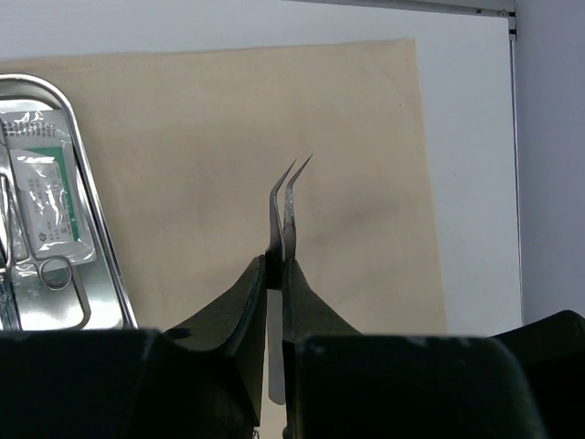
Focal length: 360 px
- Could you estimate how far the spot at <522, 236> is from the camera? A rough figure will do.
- 29 in.
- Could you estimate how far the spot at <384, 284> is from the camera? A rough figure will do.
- 20 in.
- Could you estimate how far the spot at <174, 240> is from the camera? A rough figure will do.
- 14 in.
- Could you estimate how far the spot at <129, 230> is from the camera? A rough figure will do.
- 13 in.
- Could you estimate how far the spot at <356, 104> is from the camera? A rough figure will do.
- 18 in.
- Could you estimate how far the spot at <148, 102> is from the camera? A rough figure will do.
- 13 in.
